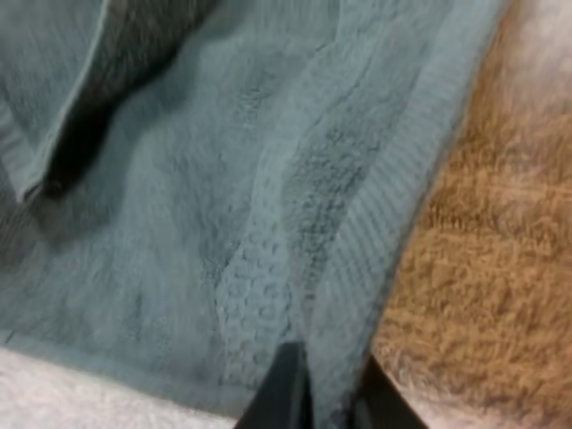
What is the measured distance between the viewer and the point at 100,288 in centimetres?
20.2

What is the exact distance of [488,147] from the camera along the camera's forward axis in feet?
0.673

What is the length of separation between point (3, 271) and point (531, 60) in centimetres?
21.4

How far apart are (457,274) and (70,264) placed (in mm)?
147

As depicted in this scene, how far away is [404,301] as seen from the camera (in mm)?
214

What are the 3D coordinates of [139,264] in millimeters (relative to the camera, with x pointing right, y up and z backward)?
(-55, -15, -196)

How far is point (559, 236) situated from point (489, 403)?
68 mm

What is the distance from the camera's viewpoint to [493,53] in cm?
20.3

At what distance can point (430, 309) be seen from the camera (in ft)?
0.696

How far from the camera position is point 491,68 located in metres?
0.204

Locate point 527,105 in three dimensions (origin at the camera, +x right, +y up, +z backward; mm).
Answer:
(86, 43, -201)

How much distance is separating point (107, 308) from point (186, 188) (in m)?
0.054

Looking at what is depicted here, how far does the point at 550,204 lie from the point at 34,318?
19.6 centimetres

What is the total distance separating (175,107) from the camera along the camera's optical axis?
199 millimetres

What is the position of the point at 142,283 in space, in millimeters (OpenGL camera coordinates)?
(-53, -22, -195)

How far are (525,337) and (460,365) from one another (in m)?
0.026

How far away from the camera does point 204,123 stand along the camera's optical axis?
7.61 inches

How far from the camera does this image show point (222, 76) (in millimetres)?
189
